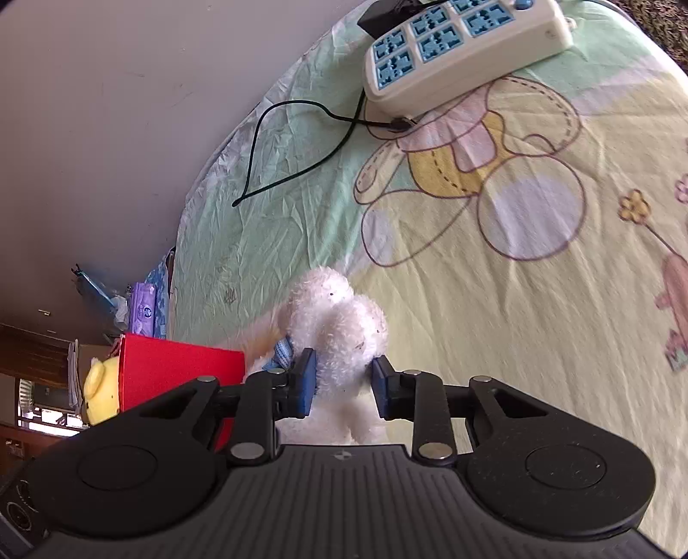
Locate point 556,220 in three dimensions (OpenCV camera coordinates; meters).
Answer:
(0.111, -0.031, 0.139)

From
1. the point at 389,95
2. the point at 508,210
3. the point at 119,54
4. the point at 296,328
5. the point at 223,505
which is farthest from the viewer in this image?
the point at 119,54

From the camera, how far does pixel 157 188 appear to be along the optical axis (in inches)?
24.94

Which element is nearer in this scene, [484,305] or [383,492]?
[383,492]

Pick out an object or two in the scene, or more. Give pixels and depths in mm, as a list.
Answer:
- white plush rabbit (339, 326): 129 mm

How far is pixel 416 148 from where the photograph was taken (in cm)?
22.0

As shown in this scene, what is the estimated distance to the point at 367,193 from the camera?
0.24m

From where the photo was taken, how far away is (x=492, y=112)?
177 mm

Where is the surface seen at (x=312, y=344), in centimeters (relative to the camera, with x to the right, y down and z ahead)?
(-1.3, 2.7, 13.2)

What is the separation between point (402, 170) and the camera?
8.90 inches

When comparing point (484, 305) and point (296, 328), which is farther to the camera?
point (484, 305)

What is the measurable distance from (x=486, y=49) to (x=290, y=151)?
0.26 meters

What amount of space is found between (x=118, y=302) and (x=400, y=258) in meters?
1.15

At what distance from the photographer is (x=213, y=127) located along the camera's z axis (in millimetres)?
508

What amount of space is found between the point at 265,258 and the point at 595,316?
0.989ft

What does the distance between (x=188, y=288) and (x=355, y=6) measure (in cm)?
52.3

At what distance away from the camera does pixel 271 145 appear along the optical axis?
0.39 meters

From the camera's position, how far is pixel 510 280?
6.03 inches
